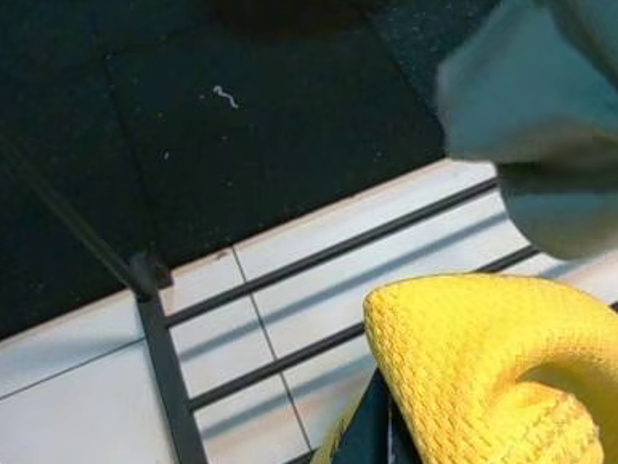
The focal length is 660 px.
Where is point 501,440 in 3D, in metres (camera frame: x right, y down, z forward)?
(0.021, 0.022, 0.068)

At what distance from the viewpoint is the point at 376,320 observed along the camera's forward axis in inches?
3.54

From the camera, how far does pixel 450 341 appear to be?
81mm

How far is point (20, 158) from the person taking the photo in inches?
20.25

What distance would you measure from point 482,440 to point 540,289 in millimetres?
33

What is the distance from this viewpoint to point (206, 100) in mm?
1104

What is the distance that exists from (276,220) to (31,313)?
0.354 meters

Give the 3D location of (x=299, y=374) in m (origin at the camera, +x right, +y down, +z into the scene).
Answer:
(-0.010, 0.184, 0.854)

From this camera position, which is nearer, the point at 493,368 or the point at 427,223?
the point at 493,368

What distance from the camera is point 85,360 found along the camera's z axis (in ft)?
2.964

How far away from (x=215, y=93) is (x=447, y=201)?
477 millimetres

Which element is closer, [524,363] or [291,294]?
[524,363]

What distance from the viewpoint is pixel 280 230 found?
96.0 cm

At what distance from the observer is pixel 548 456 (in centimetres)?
6.8

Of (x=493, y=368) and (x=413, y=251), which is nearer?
(x=493, y=368)

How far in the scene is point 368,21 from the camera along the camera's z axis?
3.750 feet

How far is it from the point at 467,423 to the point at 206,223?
922 millimetres

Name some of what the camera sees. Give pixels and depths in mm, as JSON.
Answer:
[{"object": "yellow cloth", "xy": [516, 424], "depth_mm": 71}]
